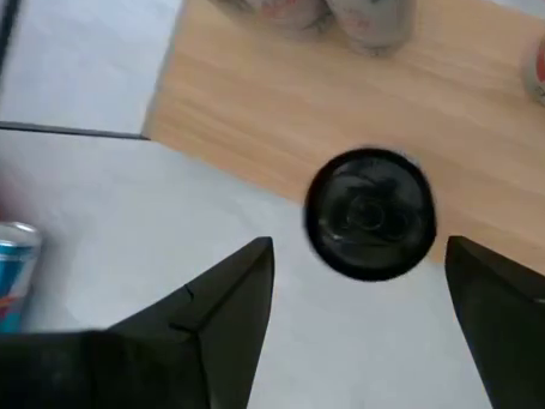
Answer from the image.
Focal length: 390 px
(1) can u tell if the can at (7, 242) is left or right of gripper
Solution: left
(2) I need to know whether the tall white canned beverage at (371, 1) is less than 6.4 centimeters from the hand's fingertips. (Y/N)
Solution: N
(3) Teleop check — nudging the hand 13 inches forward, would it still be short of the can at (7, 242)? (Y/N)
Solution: N
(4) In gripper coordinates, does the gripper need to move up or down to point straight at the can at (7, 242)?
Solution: down
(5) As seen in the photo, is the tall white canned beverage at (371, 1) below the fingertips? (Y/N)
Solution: N
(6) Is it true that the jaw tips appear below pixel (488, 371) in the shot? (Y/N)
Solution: N
